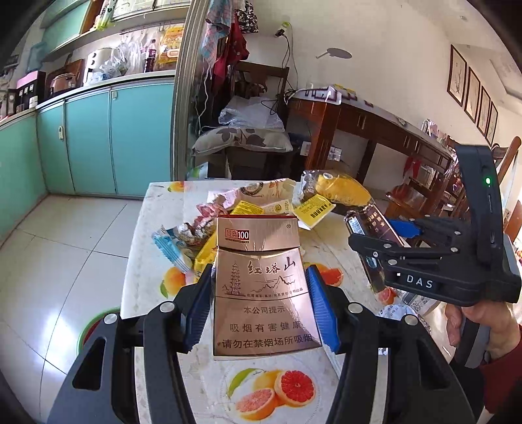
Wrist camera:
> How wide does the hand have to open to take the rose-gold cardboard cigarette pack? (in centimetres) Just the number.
5.0
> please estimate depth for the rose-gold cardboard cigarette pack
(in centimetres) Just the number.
10.6
